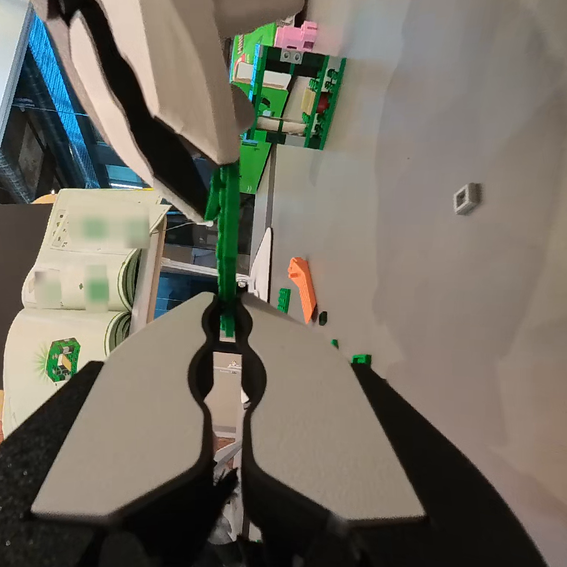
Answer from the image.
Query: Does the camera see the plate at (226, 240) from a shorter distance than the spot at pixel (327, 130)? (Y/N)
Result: Y
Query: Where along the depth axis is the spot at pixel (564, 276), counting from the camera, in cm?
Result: 11 centimetres
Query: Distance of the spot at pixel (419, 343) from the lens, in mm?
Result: 167 millimetres
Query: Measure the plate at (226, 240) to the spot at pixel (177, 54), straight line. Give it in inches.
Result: 2 inches
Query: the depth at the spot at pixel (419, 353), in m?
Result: 0.17 metres
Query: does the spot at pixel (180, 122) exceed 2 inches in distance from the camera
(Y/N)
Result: Y
